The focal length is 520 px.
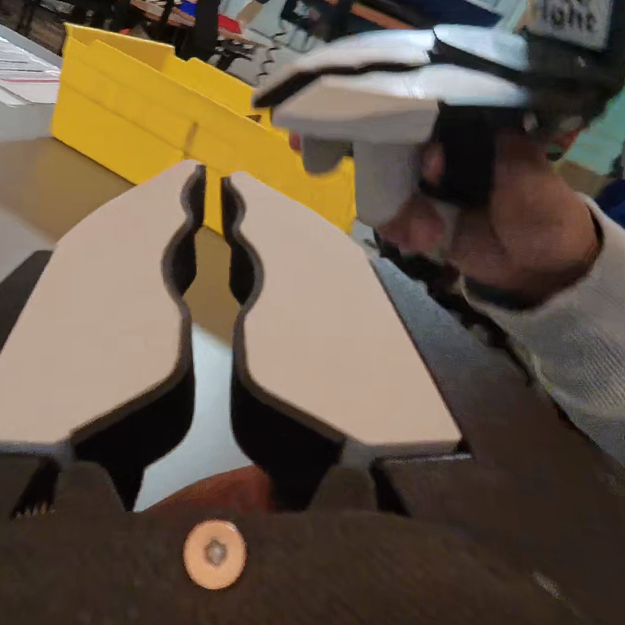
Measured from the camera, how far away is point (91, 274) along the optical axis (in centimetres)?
8.5

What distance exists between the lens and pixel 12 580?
0.051 metres

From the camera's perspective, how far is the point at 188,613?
0.169 feet

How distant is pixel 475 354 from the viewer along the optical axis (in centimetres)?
8.4

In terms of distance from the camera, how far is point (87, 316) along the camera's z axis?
0.079 m

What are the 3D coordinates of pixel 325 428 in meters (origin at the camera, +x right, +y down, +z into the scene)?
(0.001, 0.013, 0.071)

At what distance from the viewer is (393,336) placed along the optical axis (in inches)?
3.31

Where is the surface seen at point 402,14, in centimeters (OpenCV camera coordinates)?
(28.6, -95.5, 154.4)

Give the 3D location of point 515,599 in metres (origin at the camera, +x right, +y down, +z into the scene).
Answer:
(0.017, 0.024, 0.058)

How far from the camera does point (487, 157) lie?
216mm

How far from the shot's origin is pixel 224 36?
3.939 meters

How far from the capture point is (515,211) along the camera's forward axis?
24.1 centimetres
